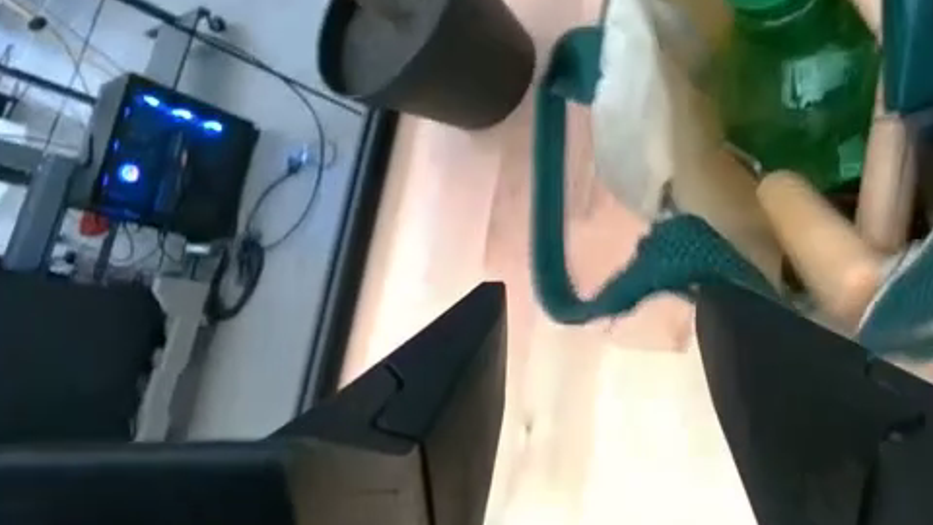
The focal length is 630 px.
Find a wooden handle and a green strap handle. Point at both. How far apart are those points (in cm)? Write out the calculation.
Wooden handle: pixel (836, 263), depth ≈ 16.7 cm
Green strap handle: pixel (685, 255), depth ≈ 15.2 cm
Offset in the image plane ≈ 4.4 cm
Depth offset = 16.7 − 15.2 = 1.5 cm
Distance = √(offset in the image plane² + depth offset²) = √(4.4² + 1.5²) = 4.6 cm
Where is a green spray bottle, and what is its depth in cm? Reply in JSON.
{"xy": [794, 76], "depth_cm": 21.2}
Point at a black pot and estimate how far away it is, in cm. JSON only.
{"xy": [440, 65], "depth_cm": 35.0}
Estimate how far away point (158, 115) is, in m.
2.277
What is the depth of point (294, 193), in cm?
216.2
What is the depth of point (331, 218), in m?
1.975
